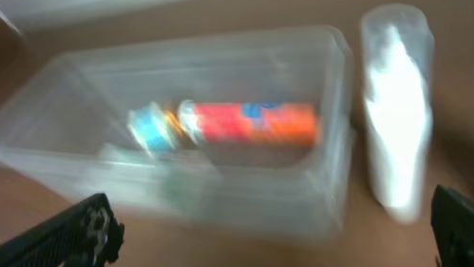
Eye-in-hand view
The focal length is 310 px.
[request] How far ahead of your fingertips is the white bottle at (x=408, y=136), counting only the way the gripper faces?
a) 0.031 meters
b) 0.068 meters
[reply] b
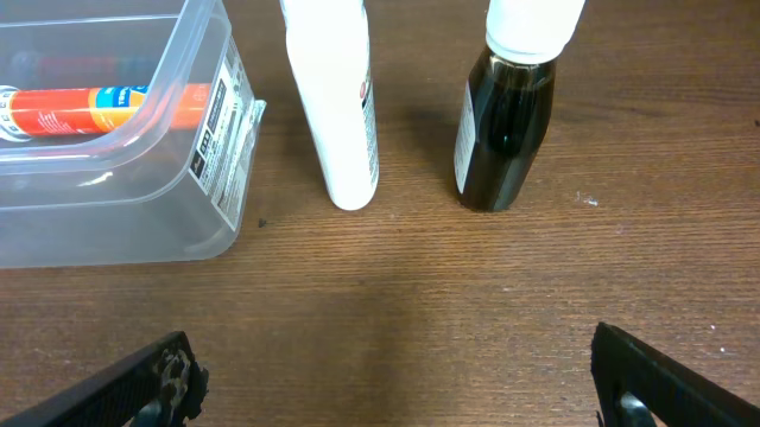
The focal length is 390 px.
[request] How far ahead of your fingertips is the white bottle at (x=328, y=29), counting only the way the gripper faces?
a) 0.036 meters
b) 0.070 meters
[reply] b
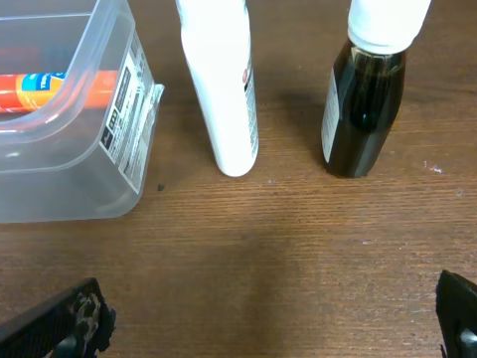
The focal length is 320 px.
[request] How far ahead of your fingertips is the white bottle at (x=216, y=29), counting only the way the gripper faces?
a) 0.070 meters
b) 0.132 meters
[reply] a
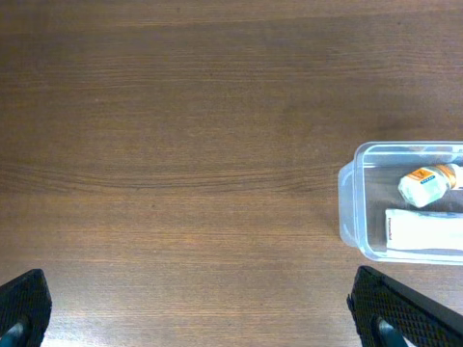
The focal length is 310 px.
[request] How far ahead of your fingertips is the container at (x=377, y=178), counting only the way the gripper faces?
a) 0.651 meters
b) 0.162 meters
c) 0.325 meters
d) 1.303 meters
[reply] c
